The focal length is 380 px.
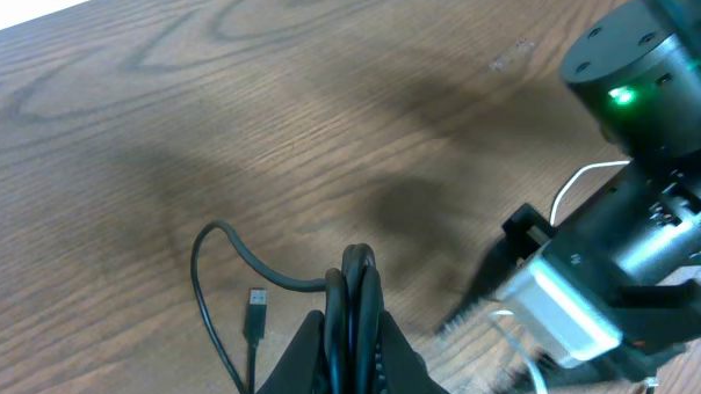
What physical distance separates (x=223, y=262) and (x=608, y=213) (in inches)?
10.98

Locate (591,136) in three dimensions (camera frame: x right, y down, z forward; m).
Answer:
(0.281, -0.071, 0.437)

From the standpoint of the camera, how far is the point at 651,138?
172 millimetres

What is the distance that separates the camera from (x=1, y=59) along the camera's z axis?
0.36 metres

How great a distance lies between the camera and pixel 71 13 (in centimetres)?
39.3

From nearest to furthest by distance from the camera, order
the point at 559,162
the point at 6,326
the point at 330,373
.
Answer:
the point at 330,373, the point at 6,326, the point at 559,162

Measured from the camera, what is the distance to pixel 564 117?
1.449ft

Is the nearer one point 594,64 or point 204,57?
point 594,64

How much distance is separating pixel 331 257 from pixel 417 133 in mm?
163

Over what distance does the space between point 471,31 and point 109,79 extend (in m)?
0.41

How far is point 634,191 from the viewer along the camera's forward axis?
19.3 cm

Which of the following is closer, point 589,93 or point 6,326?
point 589,93

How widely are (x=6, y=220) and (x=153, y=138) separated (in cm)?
13.2

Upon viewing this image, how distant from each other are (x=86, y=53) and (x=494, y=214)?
1.452ft

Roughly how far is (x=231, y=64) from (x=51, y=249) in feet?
0.78

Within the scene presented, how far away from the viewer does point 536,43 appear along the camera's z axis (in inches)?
18.99

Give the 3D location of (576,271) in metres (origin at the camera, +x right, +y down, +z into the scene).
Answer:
(0.098, 0.032, 0.162)

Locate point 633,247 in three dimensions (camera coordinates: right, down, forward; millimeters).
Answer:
(140, 25, 185)

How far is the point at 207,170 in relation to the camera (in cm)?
35.0

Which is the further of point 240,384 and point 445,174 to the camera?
point 445,174

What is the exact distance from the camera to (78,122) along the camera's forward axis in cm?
34.9

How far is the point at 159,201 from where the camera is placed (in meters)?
0.33

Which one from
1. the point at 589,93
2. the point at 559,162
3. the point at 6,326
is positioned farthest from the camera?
the point at 559,162
